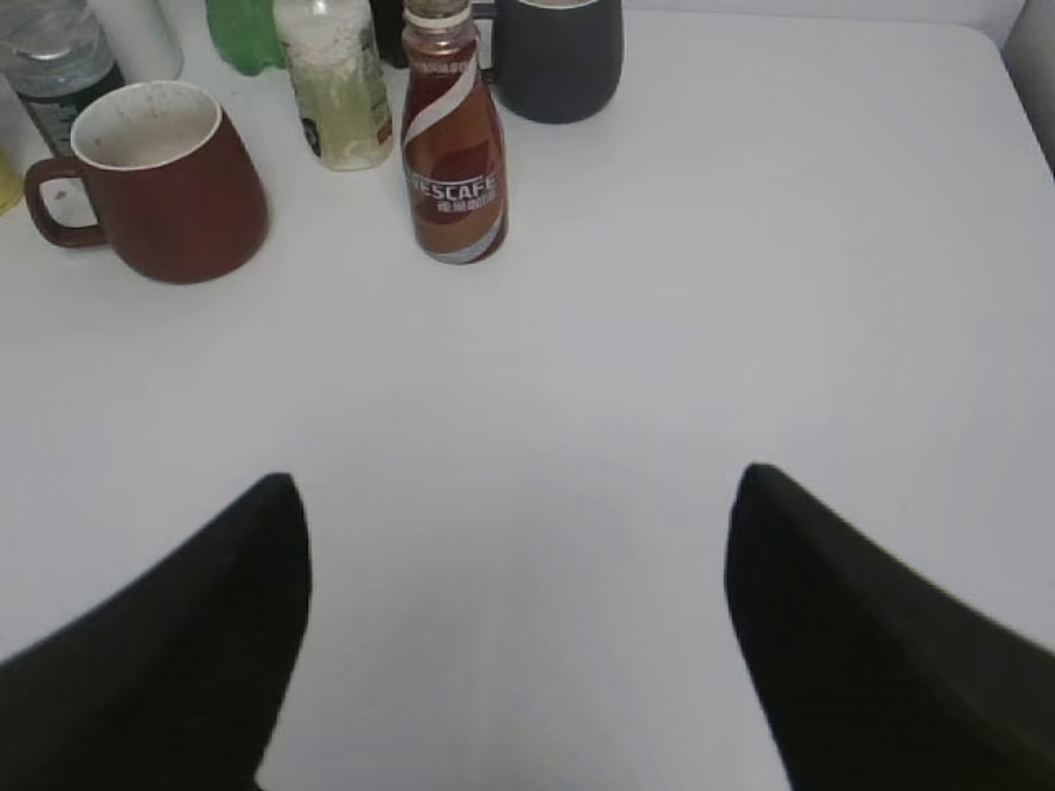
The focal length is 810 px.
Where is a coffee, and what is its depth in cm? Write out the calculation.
Pixel: (455, 167)
Edge pixels: (400, 136), (502, 125)
Span in the image = sqrt((502 - 400)**2 + (136 - 125)**2) = 103 px
Actual span ~ 5.3 cm
Depth = focal length * actual span / span in the image = 810 * 5.3 / 103 = 41.7 cm
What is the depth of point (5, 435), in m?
0.405
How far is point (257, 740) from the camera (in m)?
0.102
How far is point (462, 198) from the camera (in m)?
0.429
